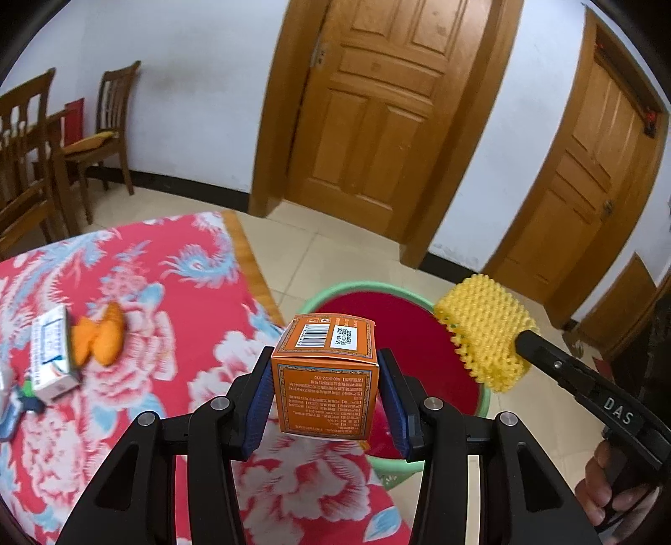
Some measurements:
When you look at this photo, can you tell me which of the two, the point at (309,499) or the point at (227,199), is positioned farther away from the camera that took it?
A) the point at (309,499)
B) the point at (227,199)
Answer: B
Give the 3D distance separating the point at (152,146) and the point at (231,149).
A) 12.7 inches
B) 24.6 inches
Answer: B
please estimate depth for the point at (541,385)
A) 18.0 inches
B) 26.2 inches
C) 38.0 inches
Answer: C
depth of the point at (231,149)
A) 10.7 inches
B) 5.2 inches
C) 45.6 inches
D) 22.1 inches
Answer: C
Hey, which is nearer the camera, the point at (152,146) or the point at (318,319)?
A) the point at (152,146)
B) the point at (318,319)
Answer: B
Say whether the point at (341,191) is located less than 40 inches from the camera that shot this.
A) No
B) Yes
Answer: A
